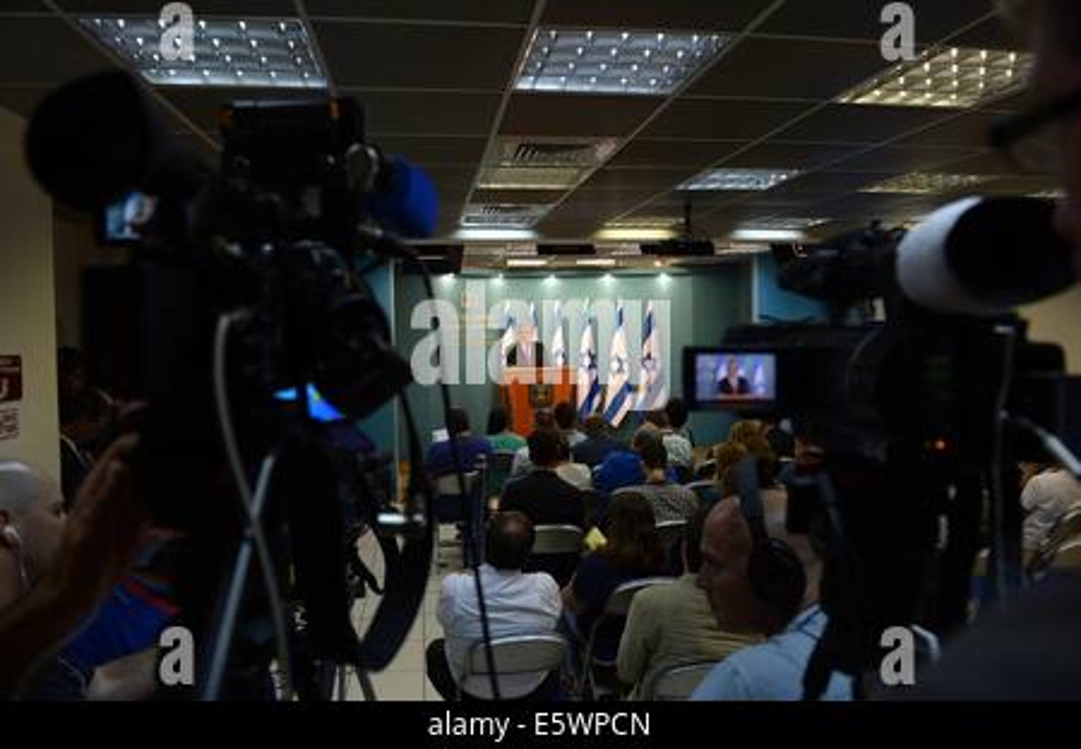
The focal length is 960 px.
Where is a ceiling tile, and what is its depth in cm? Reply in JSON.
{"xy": [419, 56], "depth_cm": 279.3}
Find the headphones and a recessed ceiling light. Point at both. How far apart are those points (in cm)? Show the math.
Headphones: pixel (767, 550), depth ≈ 130.7 cm
Recessed ceiling light: pixel (217, 51), depth ≈ 283.4 cm
Difference in the image plane ≈ 174.4 cm
Depth difference = 283.4 − 130.7 = 152.7 cm
Total distance = √(difference in the image plane² + depth difference²) = √(174.4² + 152.7²) = 231.8 cm
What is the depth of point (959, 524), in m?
1.002
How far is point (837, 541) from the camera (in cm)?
100.0
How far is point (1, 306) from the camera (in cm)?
312.3
